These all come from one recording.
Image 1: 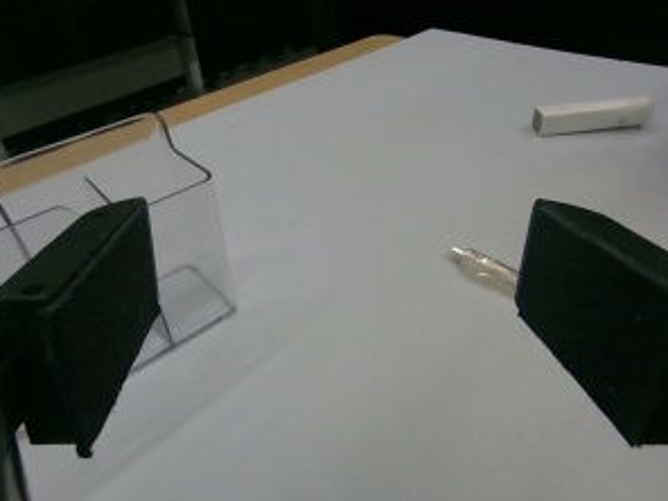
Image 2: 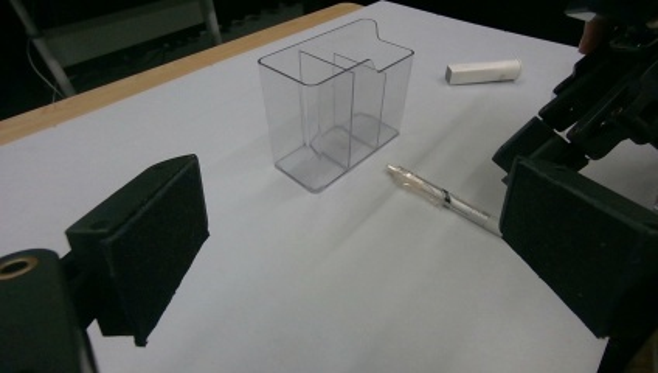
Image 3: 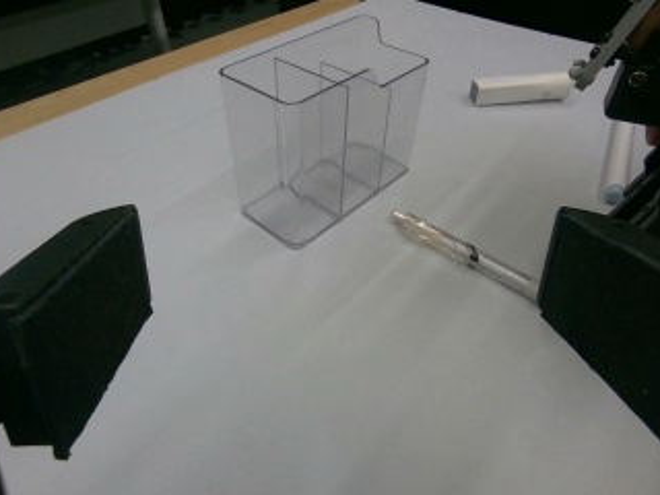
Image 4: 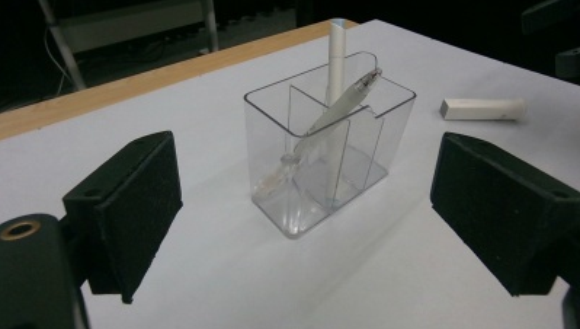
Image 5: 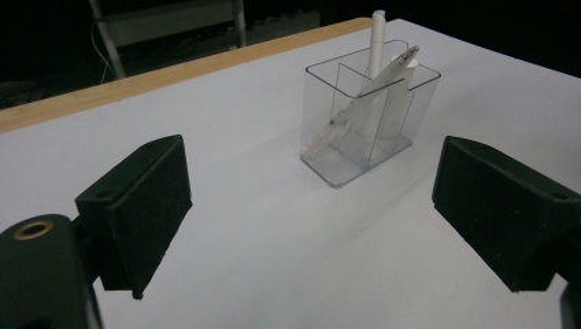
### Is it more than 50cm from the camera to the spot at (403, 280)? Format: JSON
{"value": false}

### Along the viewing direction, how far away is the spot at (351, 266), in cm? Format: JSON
{"value_cm": 23.3}

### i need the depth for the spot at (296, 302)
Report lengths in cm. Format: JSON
{"value_cm": 21.2}

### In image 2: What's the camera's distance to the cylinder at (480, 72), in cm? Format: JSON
{"value_cm": 41.6}

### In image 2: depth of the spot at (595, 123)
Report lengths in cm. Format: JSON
{"value_cm": 17.9}

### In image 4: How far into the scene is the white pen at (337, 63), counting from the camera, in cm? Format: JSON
{"value_cm": 24.3}

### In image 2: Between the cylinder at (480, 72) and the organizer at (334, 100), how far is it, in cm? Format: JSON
{"value_cm": 26.4}

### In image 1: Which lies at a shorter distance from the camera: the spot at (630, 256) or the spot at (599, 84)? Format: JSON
{"value": "spot at (630, 256)"}

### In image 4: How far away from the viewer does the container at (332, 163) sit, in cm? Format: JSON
{"value_cm": 21.8}

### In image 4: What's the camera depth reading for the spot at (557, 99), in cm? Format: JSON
{"value_cm": 42.3}

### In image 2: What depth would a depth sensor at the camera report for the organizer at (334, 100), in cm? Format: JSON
{"value_cm": 24.4}

